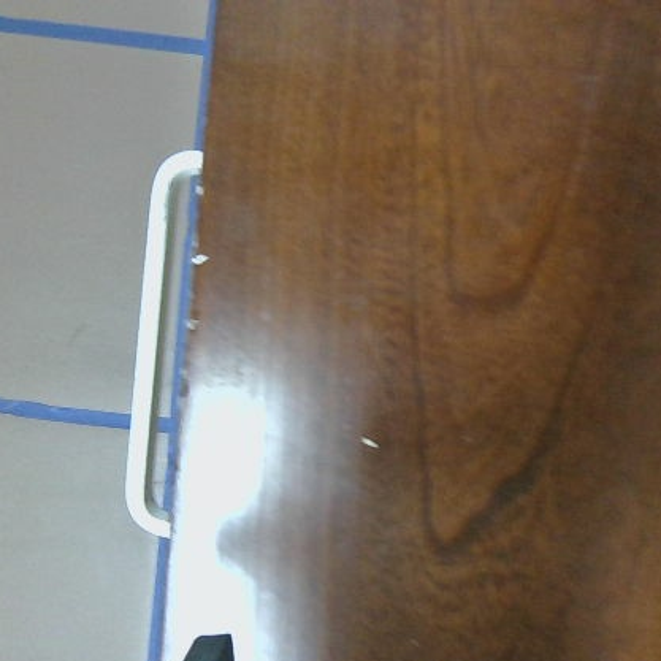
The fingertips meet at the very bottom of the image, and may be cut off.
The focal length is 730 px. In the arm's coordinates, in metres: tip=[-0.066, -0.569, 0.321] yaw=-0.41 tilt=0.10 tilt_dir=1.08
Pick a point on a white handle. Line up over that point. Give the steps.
White handle: pixel (183, 165)
Spot straight below the gripper: (432, 536)
Error right in the image ≈ -0.103 m
Error up in the image ≈ 0.152 m
Image right, in the arm's axes = (cos(yaw), sin(yaw)) = (cos(-0.41), sin(-0.41)) = (0.917, -0.399)
Image up, in the arm's axes = (-sin(yaw), cos(yaw)) = (0.399, 0.917)
Move = error right × image right + error up × image up = -0.103 × (0.917, -0.399) + 0.152 × (0.399, 0.917) = (-0.034, 0.180) m
New position = tip + move = (-0.066, -0.569) + (-0.034, 0.180) = (-0.100, -0.389) m
Length of the move = √((-0.034)² + 0.180²) = 0.183 m
Lined up before moving (within 0.02 m)? 0.183 ≥ 0.02, so no
